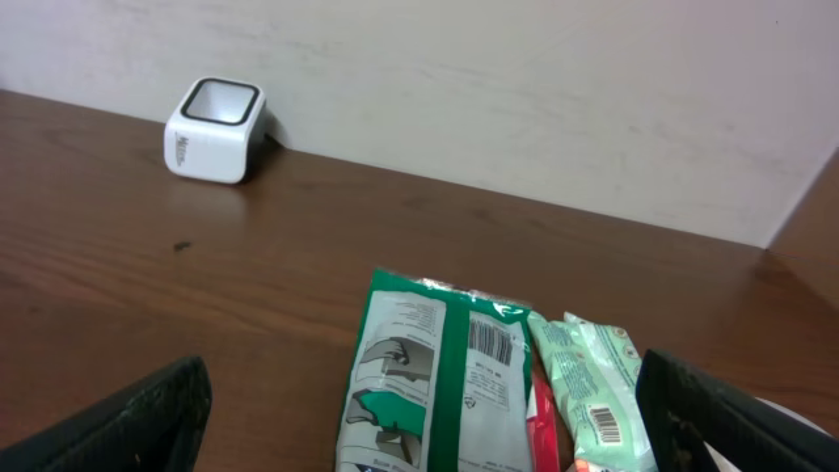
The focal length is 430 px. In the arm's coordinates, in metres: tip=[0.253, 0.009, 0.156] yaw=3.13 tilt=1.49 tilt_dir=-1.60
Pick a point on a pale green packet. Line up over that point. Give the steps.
Pale green packet: at (586, 386)
Spot straight below the gripper: below the picture
Gap right in the picture ≈ 0.150 m
Gap up in the picture ≈ 0.148 m
Picture right, in the arm's axes = (cos(yaw), sin(yaw)) = (cos(3.13), sin(3.13)) = (-1.000, 0.012)
Picture up, in the arm's axes = (-sin(yaw), cos(yaw)) = (-0.012, -1.000)
Move = gap right · picture right + gap up · picture up = 0.150 · (-1.000, 0.012) + 0.148 · (-0.012, -1.000) = (-0.152, -0.146) m
New position = tip + move = (0.253, 0.009) + (-0.152, -0.146) = (0.101, -0.137) m
Length of the move = √((-0.152)² + (-0.146)²) = 0.211 m
Lined up before the move (within 0.02 m)? 0.211 ≥ 0.02, so no
